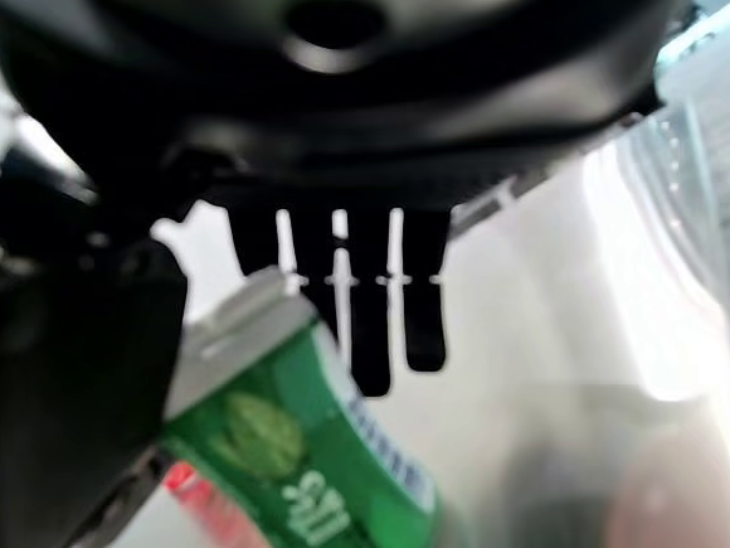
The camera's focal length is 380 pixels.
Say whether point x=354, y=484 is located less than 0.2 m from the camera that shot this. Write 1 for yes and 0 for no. 1
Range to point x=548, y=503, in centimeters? 14.8 cm
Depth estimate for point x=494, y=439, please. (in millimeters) 179 mm
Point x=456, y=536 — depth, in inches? 3.2 in
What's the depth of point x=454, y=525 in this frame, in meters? 0.082 m
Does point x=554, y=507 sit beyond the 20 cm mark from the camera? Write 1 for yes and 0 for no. 0
